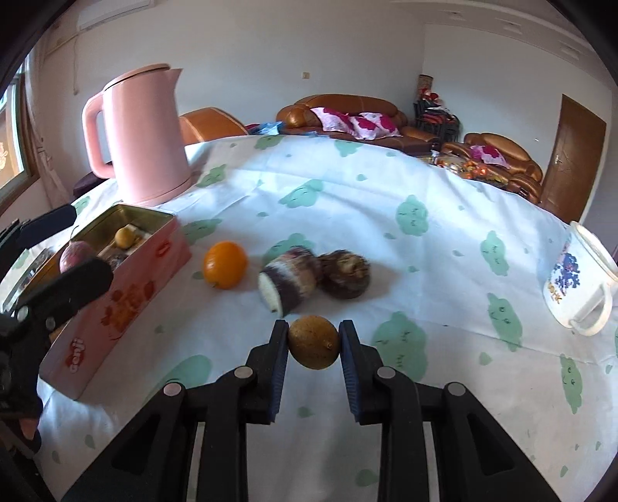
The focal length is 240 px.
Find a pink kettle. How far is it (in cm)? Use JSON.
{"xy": [151, 171], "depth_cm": 28.0}
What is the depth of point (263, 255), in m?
0.222
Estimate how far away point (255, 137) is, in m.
0.366
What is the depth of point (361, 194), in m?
0.298
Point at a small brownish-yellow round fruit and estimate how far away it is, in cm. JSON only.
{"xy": [312, 337], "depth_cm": 10.4}
